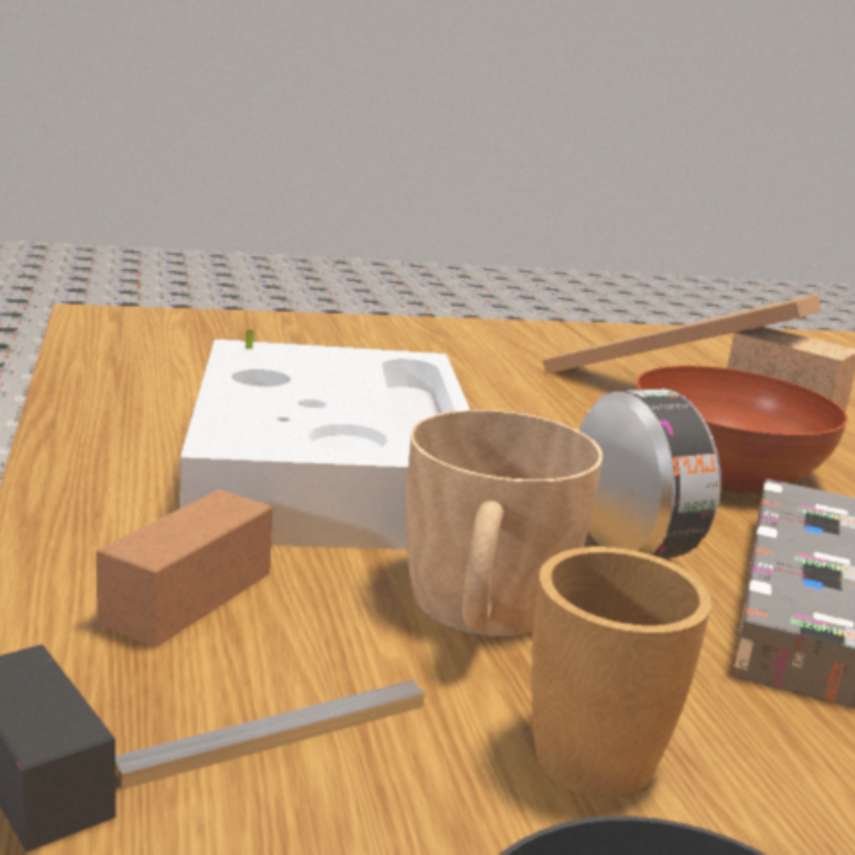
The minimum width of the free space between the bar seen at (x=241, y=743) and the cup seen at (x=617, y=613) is 0.04 m.
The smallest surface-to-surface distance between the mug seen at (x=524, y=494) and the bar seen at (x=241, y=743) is 0.03 m.
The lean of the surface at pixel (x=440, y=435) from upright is 1°.
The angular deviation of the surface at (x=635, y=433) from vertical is 0°.
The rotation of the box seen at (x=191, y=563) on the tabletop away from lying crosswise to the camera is 62°.
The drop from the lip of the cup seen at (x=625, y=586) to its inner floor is 0.06 m.
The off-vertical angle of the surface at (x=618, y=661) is 2°.
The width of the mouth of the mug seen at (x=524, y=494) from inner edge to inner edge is 0.08 m.
